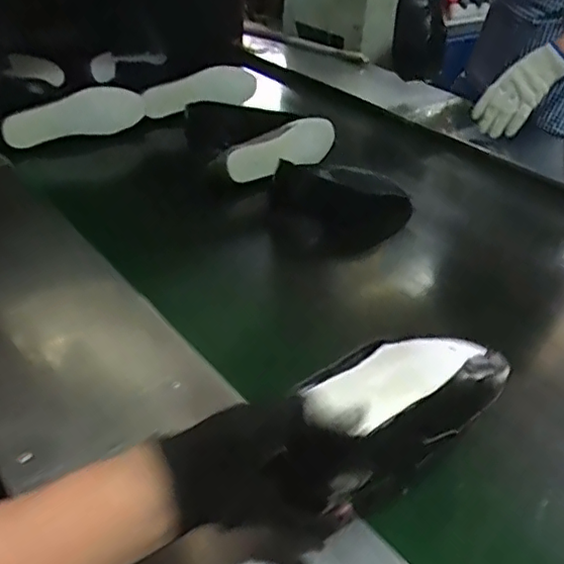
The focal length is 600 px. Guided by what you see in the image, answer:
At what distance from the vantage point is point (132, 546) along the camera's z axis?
0.35 meters

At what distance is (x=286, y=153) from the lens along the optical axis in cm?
115.8

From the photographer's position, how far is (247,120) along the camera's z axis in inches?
44.64

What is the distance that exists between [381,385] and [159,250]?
3.312 feet

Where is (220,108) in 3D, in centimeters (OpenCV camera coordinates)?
(-11.5, -32.6, 113.1)

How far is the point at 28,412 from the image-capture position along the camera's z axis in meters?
1.45

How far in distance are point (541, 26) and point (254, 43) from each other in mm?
1382

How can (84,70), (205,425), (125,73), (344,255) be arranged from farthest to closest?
(84,70) > (125,73) > (344,255) > (205,425)

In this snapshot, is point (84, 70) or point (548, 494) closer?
point (548, 494)

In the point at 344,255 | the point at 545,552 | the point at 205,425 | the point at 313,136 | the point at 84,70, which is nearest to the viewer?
the point at 205,425

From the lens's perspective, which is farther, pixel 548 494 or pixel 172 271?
pixel 172 271

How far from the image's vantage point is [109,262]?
1425 millimetres

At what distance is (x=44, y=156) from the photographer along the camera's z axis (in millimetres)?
1096

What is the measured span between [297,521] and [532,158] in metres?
1.12

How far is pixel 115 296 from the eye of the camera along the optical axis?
147.0cm

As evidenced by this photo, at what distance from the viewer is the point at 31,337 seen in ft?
4.53

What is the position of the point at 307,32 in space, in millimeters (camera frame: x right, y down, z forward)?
(91, -876, 2119)

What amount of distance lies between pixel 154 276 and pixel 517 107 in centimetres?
89.0

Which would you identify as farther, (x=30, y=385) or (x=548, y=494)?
(x=30, y=385)

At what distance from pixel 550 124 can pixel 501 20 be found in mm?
250

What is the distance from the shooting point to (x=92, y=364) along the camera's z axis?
1506 mm

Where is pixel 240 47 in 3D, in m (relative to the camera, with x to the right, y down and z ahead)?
(-0.147, -0.821, 2.106)

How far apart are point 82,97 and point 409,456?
96.5 centimetres
